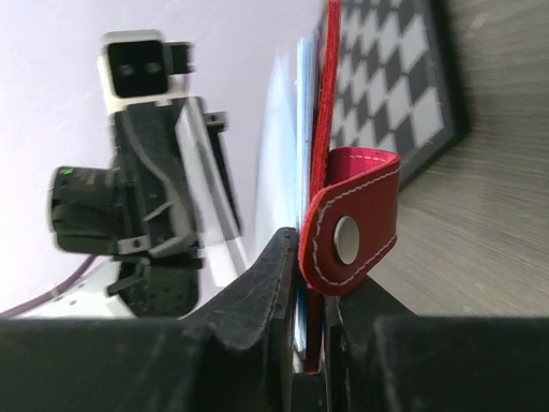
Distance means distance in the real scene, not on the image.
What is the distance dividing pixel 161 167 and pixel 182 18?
20.99 inches

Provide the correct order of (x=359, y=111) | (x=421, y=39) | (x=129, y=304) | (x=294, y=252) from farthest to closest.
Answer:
1. (x=359, y=111)
2. (x=129, y=304)
3. (x=421, y=39)
4. (x=294, y=252)

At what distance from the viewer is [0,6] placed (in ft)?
2.26

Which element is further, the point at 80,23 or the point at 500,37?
the point at 80,23

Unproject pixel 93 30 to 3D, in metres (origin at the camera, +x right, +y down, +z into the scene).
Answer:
(-0.271, -0.265, 0.715)

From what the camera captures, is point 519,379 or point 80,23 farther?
point 80,23

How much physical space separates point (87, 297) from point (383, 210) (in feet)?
1.23

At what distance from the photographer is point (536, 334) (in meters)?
0.03

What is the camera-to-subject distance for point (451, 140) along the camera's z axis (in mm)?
312

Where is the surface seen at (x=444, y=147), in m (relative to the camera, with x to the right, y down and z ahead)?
(0.123, -0.042, 0.323)

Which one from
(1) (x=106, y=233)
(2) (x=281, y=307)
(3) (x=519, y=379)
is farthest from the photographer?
(1) (x=106, y=233)

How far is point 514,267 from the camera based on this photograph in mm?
271

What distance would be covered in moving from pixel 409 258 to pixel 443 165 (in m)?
0.09

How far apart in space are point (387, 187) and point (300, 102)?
3.6cm

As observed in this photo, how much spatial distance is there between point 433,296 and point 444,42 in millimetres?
197

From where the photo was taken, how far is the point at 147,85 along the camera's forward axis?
336 millimetres

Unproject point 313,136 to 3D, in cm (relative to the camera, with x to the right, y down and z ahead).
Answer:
(1.1, -1.9, 12.4)

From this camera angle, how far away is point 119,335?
0.04 m

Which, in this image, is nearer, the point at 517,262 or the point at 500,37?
the point at 517,262

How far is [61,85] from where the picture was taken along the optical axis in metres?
0.72

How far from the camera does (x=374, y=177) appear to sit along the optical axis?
102 mm

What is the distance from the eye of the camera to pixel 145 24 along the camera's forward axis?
2.379ft

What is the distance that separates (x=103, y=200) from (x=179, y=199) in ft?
0.43
